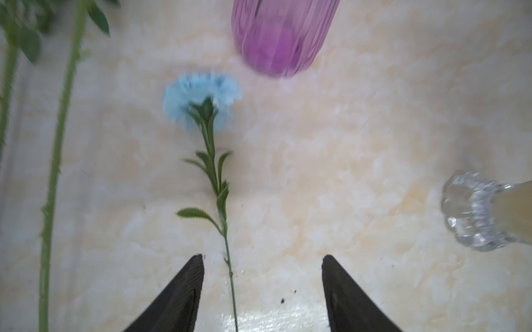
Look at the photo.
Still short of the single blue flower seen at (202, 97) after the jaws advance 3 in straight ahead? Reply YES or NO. YES
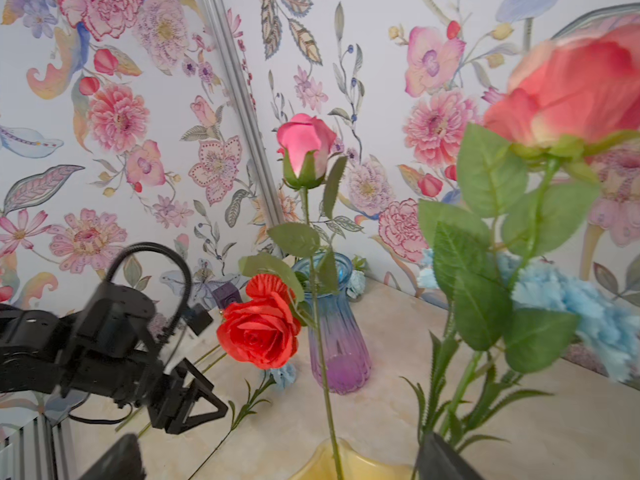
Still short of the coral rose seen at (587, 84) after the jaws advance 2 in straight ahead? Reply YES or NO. YES
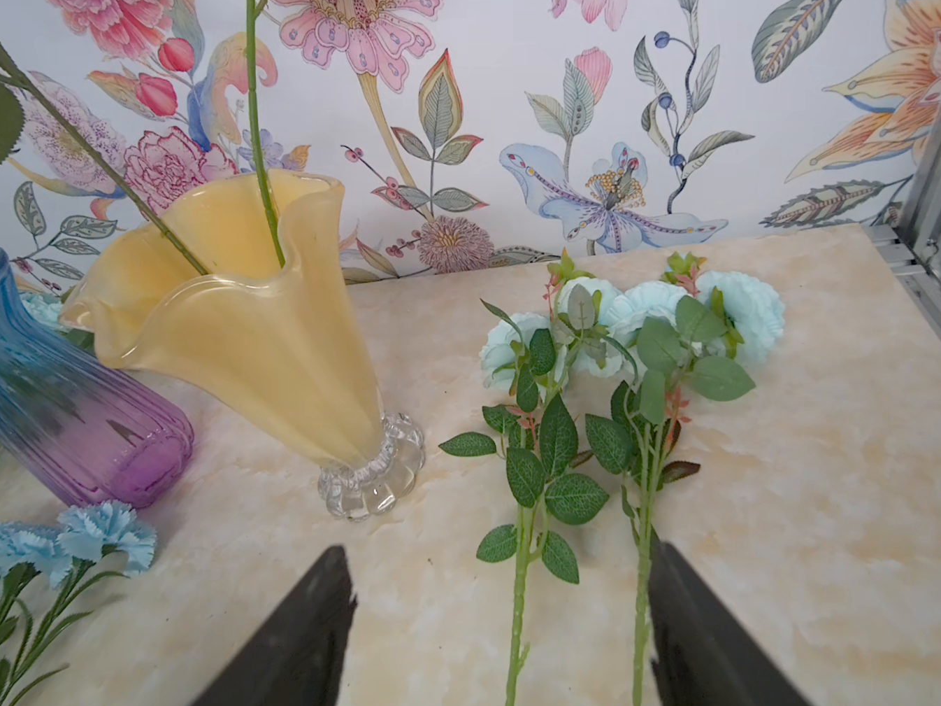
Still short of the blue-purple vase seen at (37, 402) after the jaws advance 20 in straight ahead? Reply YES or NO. NO
